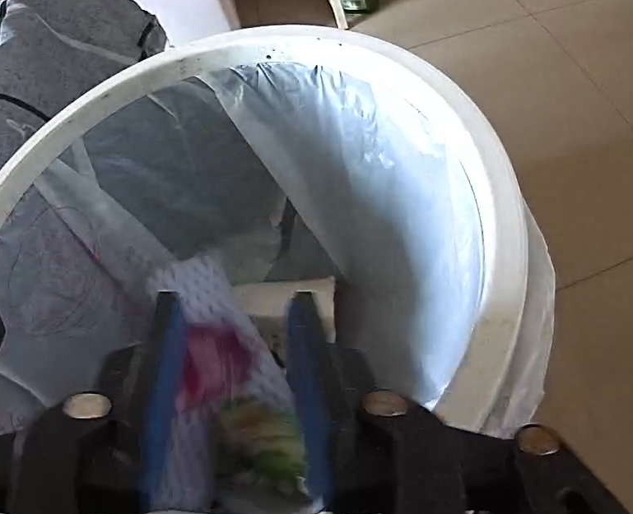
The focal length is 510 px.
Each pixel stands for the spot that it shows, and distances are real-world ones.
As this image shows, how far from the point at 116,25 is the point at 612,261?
72.2 centimetres

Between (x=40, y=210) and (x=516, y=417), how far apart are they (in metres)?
0.237

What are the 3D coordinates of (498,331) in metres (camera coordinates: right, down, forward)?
(0.049, 0.020, 0.128)

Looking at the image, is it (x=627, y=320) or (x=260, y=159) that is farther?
(x=627, y=320)

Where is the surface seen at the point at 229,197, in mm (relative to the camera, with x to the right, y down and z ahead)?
(-54, -36, 309)

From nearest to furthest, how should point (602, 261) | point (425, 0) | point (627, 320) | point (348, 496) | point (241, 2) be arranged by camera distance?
point (348, 496) → point (627, 320) → point (602, 261) → point (425, 0) → point (241, 2)

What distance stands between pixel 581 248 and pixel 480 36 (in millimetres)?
529

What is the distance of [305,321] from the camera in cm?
11.2

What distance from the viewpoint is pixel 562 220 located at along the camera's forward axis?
71.7 centimetres

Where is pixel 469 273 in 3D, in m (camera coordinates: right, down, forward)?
(0.050, 0.006, 0.159)

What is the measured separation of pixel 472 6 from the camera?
1.017 meters

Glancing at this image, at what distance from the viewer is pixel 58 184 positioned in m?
0.242

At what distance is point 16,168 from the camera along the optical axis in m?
0.223

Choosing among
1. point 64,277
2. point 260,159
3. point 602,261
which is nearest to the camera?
point 64,277

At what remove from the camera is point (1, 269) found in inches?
8.46

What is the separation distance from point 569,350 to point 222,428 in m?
0.542

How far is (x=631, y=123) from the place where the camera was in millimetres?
767

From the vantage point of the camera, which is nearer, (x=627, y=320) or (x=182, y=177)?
(x=182, y=177)

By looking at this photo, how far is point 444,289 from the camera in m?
0.193

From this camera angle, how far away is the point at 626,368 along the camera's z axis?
57.9 cm

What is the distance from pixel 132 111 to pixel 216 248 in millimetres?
115

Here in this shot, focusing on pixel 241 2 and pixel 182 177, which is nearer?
pixel 182 177

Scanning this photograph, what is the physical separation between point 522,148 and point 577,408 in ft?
1.433
